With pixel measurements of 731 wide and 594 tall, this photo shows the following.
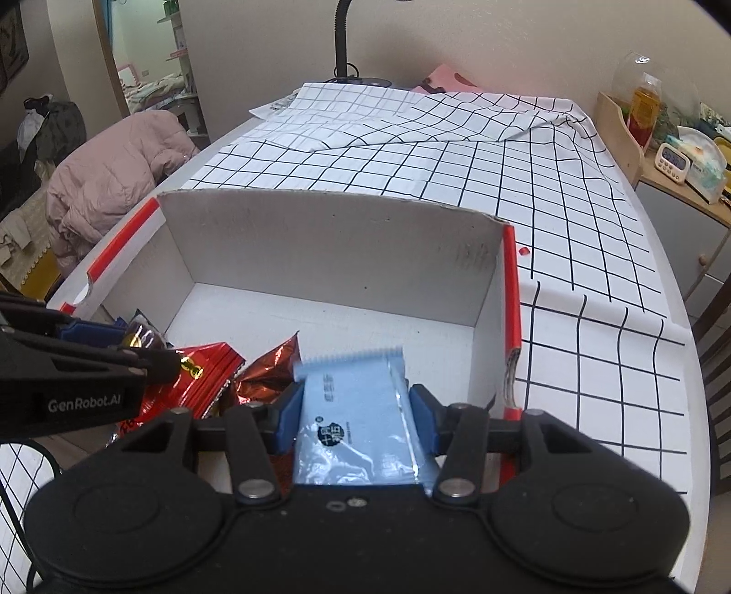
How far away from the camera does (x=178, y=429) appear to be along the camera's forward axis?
75mm

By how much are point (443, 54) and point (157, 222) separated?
0.804 m

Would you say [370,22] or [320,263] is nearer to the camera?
[320,263]

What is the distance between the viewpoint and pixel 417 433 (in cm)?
11.4

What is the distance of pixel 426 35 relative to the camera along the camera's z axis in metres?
0.633

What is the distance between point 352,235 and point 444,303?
8.9cm

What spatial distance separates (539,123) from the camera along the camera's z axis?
48.6 centimetres

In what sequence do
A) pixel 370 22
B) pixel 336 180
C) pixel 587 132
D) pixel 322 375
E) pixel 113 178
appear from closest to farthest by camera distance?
pixel 322 375 < pixel 336 180 < pixel 587 132 < pixel 370 22 < pixel 113 178

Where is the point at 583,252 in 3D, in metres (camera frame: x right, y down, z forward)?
(0.257, -0.066, 0.325)

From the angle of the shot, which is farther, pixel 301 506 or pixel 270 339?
pixel 270 339

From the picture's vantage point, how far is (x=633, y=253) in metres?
0.322

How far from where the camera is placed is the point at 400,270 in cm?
24.5

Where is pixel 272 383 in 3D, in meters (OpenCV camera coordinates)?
(-0.047, 0.040, 0.178)

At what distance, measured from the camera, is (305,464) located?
105mm

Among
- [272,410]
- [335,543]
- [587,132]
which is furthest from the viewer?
[587,132]

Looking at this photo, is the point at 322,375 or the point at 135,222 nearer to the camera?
the point at 322,375

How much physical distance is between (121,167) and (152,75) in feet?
10.935

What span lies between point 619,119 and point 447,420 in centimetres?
75.9

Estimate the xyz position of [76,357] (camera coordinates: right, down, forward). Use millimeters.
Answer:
(-101, 17, 90)

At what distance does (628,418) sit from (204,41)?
1338 mm

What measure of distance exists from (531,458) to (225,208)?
25.0cm

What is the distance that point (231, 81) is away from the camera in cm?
87.7

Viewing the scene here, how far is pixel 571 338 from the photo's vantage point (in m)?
0.257
